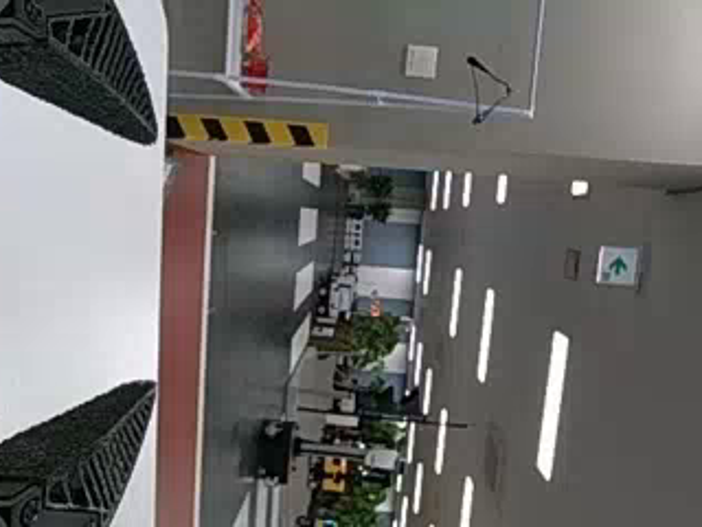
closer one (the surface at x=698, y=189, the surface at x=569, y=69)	The surface at x=569, y=69.
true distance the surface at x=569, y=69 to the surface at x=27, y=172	2.1 m.
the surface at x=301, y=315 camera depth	7.4 m.
